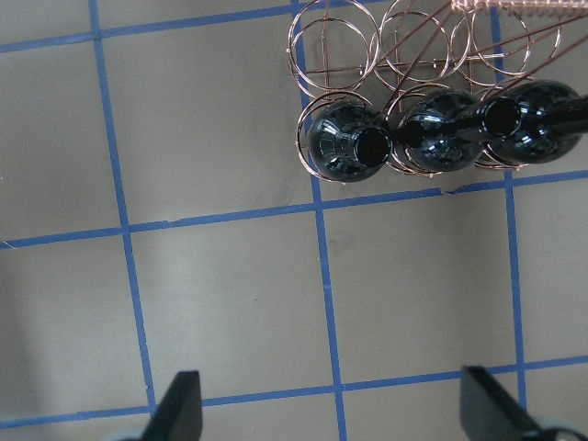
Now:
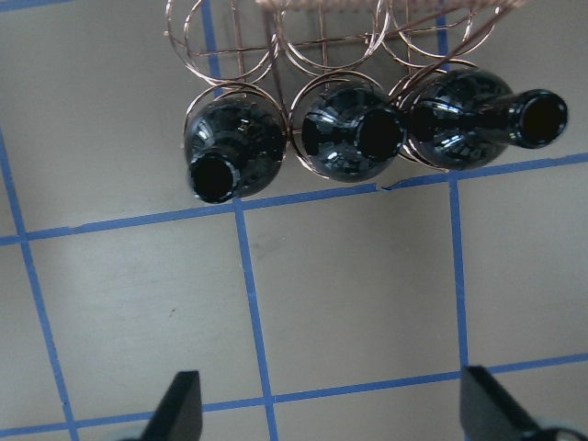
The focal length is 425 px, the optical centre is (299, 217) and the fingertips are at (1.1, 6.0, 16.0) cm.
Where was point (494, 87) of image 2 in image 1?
[567, 94]
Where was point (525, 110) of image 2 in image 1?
out of view
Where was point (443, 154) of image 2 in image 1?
[522, 149]
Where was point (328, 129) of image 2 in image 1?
[431, 125]
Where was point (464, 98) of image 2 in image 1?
[542, 102]
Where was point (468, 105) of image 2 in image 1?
[548, 106]
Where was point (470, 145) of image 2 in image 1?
[546, 142]
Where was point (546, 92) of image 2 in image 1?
out of view
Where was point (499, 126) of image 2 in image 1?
[579, 118]
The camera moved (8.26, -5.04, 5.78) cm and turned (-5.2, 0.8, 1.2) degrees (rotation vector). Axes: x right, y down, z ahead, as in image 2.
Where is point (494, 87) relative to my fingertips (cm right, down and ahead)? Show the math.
Match in image 1: (567, 94)
Lens distortion: small
Without the rotation = (567, 94) rotated by (5.2, -0.8, -1.2) degrees = (564, 47)
Shift in x = 564 - 494 = 70 px
Pixels from centre = 564 - 299 = 265 px
Depth = (focal length * move right - pixels from centre * move ahead) / shift = (425 * 8.26 - 265 * 5.78) / 70 = (3510.5 - 1531.7) / 70 = 1978.8 / 70 = 28.3 cm
Right of the camera = (x - centre x) * depth / focal length = (494 - 299) * 28.3 / 425 = 13.0 cm
Down from the camera = (y - centre y) * depth / focal length = (87 - 217) * 28.3 / 425 = -8.7 cm
Offset = (right, down, depth) - fingertips = (13.0, -8.7, 28.3) - (1.1, 6.0, 16.0) = (11.9, -14.7, 12.3) cm
Is that point where the fingertips would close? no
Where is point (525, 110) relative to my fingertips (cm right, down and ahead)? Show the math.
Match in image 1: out of view, so can't triangulate
Estimated depth: about 20.6 cm
Right of the camera = (x - centre x) * depth / focal length = (525 - 299) * 20.6 / 425 = 11.0 cm
Down from the camera = (y - centre y) * depth / focal length = (110 - 217) * 20.6 / 425 = -5.2 cm
Offset = (right, down, depth) - fingertips = (11.0, -5.2, 20.6) - (1.1, 6.0, 16.0) = (9.9, -11.2, 4.6) cm
Is that point where the fingertips would close? no
